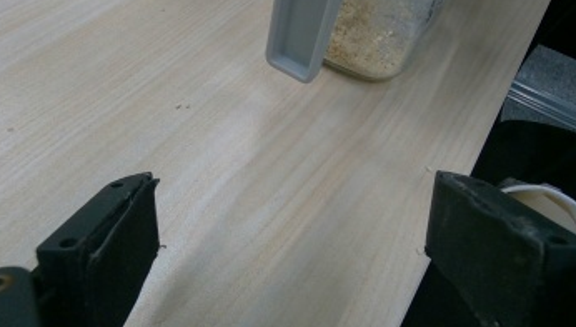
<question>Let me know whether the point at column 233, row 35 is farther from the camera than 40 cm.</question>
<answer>No</answer>
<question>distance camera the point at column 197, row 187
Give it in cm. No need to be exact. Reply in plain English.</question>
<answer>The distance between the lens and the point at column 197, row 187 is 14 cm.</answer>
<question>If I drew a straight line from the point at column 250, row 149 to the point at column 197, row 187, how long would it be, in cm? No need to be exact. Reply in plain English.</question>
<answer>The distance of the point at column 250, row 149 from the point at column 197, row 187 is about 3 cm.</answer>
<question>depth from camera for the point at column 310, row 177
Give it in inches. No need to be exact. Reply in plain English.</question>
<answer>The distance between the lens and the point at column 310, row 177 is 6 in.</answer>
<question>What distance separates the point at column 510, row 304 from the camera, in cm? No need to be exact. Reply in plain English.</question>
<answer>The point at column 510, row 304 is at a depth of 7 cm.</answer>
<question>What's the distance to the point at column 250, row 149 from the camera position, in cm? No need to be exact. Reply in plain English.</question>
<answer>The z-distance from the camera to the point at column 250, row 149 is 15 cm.</answer>
